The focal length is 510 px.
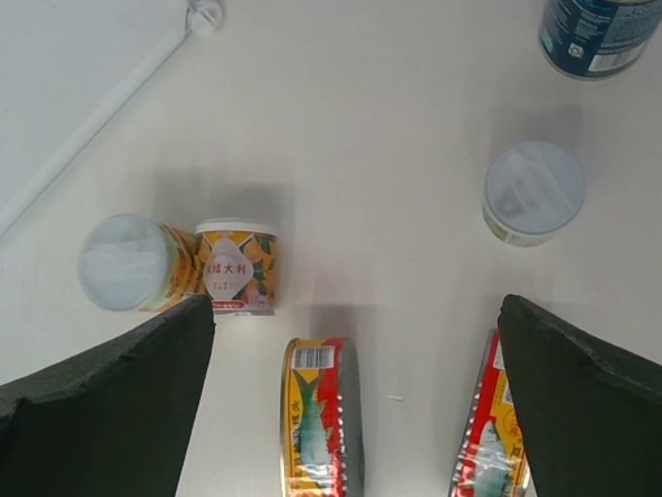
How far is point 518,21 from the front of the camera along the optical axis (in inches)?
16.81

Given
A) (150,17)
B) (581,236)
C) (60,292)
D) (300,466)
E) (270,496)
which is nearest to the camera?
(300,466)

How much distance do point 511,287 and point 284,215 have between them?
202 mm

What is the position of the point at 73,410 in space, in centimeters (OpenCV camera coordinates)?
(-4.0, 2.5, 8.1)

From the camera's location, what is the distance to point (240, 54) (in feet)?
1.612

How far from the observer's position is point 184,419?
127 millimetres

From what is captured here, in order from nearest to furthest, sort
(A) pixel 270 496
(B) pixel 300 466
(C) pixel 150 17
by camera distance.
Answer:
(B) pixel 300 466 < (A) pixel 270 496 < (C) pixel 150 17

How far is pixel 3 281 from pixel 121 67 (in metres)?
0.244

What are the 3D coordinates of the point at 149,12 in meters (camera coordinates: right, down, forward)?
(-0.160, -0.208, 0.454)

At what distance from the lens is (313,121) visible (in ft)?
1.515

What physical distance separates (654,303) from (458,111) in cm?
21.8

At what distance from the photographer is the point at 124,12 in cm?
43.7

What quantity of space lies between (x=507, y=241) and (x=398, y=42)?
0.205 m

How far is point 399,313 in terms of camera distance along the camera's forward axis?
0.417 metres

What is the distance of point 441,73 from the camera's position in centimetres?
43.8

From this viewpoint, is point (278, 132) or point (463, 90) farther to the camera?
point (278, 132)

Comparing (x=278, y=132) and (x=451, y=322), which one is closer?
(x=451, y=322)

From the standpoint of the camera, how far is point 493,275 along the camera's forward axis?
0.403 m

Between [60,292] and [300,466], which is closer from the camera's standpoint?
[300,466]

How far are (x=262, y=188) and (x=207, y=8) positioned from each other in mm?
187

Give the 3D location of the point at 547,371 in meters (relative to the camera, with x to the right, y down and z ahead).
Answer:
(0.047, 0.026, 0.106)

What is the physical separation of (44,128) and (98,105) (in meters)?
0.051

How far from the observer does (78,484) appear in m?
0.082
